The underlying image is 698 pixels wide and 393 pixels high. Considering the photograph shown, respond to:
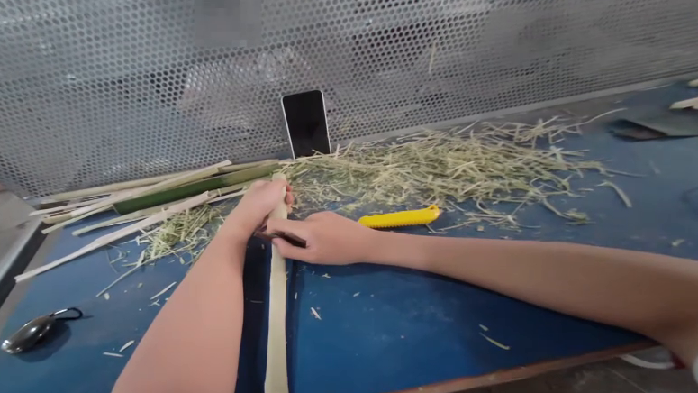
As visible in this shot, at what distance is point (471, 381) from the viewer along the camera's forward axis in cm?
24.2

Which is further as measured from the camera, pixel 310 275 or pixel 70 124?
pixel 70 124

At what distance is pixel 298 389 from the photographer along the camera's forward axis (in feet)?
0.685

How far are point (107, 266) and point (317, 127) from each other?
516 mm

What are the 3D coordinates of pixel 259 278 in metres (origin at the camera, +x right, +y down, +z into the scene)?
(-0.117, 0.143, 0.341)

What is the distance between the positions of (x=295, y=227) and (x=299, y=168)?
31.4 cm

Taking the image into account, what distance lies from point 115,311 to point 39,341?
0.296ft

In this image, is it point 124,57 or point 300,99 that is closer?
point 124,57

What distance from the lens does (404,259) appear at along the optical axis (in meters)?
0.340

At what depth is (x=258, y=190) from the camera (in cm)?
41.5

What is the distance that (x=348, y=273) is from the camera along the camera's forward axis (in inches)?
13.68

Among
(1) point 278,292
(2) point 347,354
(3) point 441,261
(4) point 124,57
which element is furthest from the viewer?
(4) point 124,57

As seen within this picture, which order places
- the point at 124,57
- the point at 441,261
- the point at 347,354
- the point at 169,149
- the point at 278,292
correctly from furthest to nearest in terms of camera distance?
1. the point at 169,149
2. the point at 124,57
3. the point at 441,261
4. the point at 278,292
5. the point at 347,354

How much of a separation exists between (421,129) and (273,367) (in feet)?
2.368

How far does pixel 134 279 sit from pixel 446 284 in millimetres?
412

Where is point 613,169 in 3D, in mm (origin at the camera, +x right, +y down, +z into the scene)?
(410, -43, 599)

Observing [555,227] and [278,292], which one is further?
[555,227]

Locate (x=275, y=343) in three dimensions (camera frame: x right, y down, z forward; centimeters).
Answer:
(-6.8, 19.4, 23.9)

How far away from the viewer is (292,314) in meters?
0.286

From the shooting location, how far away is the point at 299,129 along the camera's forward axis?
0.605m

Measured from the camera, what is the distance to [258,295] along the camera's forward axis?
0.999 ft

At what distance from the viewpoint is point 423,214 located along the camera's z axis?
17.63 inches

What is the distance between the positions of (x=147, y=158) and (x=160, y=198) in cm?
14.6
